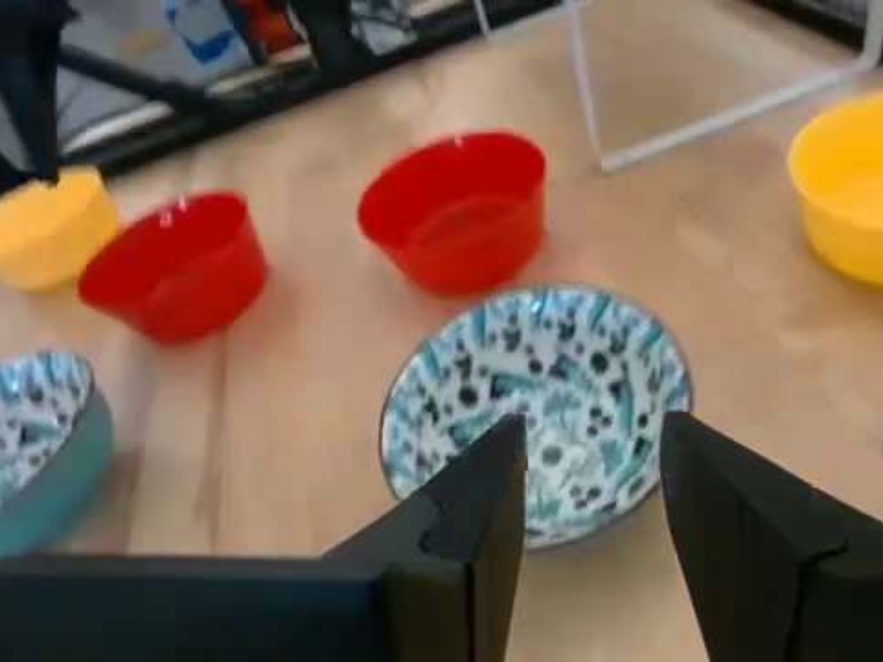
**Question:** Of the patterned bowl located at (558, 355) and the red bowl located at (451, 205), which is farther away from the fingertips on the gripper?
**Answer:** red bowl

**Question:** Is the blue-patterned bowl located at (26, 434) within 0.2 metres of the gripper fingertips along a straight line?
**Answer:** no

